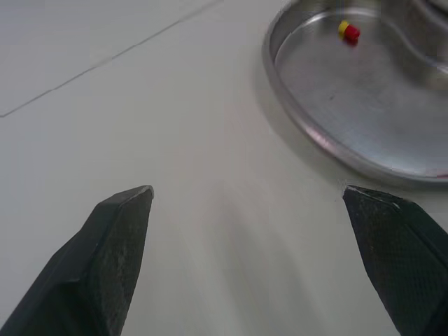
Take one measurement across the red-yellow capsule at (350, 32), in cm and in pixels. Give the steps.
Actual size ≈ 1.8 cm
Opposite edges: (339, 25), (358, 37)
Size in the image = √((358 − 339)² + (37 − 25)²) = 22 px
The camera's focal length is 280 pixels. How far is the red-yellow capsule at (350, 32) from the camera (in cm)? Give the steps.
Distance from the camera = focal length × actual size ÷ size in the image = 280 × 1.8 ÷ 22 = 22.9 cm
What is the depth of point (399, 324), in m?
0.07
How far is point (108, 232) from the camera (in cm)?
6.4
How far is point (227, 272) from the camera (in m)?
0.15
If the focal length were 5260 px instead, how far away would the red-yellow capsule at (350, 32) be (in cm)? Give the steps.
Distance from the camera = focal length × actual size ÷ size in the image = 5260 × 1.8 ÷ 22 = 430.4 cm
